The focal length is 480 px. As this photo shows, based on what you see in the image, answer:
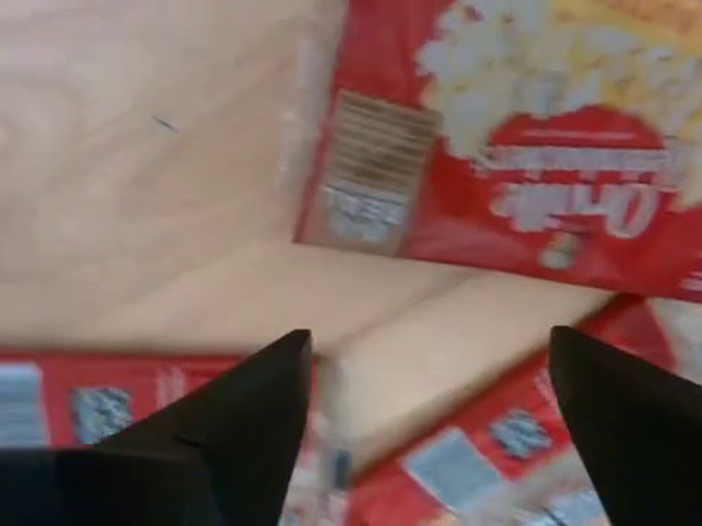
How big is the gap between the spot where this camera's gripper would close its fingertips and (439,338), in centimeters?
6.3

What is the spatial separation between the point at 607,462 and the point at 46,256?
0.147 metres

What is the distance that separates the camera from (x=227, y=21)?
11.8cm

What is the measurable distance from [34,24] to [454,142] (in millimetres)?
103

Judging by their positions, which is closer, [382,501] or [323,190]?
[323,190]

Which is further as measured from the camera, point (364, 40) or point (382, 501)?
point (382, 501)

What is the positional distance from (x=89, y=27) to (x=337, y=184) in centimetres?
6.8

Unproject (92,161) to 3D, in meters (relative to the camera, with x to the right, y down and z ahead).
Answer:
(-0.067, -0.027, 0.129)

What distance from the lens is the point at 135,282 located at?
0.476ft

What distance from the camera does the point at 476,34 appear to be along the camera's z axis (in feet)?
0.362

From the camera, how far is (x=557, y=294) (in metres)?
0.168

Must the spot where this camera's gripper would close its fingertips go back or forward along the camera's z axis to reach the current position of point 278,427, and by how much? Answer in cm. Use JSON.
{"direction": "back", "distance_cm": 2.5}

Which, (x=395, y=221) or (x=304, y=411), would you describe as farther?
(x=395, y=221)

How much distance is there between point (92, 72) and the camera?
0.120m

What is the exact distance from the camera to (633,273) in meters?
0.149

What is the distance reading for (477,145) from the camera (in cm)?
12.4

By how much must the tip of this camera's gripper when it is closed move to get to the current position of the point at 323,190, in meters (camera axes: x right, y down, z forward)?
(-0.025, -0.039, 0.019)

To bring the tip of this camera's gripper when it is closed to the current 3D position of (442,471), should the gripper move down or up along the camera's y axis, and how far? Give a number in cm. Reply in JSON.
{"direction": "down", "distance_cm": 6.2}

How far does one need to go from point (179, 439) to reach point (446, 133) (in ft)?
0.309

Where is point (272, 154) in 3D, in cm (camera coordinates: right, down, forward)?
(-2.1, -3.0, 13.3)

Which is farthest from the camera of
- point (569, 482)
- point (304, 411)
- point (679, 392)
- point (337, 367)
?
point (569, 482)

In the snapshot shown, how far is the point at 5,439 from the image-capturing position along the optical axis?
0.152 meters

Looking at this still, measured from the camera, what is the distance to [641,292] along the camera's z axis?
15.4cm

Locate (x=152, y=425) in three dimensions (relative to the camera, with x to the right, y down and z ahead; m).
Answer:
(-0.026, 0.022, 0.064)

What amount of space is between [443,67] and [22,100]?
10.2 centimetres

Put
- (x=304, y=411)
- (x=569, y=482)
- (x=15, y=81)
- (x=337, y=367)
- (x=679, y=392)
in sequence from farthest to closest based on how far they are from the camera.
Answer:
(x=569, y=482) → (x=337, y=367) → (x=15, y=81) → (x=304, y=411) → (x=679, y=392)
